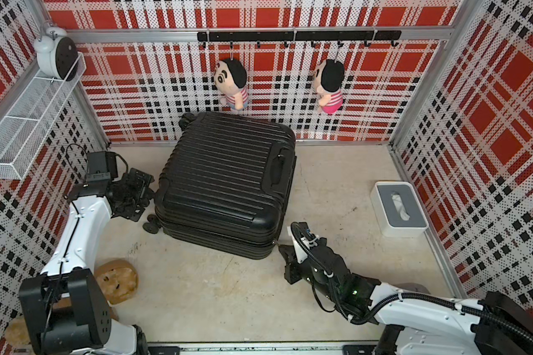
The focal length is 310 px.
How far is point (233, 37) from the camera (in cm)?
89.8
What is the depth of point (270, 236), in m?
0.82
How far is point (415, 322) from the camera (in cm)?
52.9
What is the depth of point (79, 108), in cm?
108.8
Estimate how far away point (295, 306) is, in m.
0.84
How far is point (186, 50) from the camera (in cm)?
98.0
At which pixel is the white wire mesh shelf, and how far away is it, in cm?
(12, 148), 70.5 cm
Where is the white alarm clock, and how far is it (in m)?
(57, 53), 0.795 m
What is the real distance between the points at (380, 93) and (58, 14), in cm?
107.1
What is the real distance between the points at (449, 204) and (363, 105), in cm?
45.0
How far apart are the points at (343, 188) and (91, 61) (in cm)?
95.6
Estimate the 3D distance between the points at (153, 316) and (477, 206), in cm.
95.0
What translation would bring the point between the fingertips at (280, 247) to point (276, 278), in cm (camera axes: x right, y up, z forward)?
-0.4, -10.2, 5.3
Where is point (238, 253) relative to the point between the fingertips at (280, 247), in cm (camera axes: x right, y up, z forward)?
-11.5, -3.3, 6.7
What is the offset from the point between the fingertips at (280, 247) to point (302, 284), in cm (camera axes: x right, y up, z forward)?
6.9, -11.5, 4.3
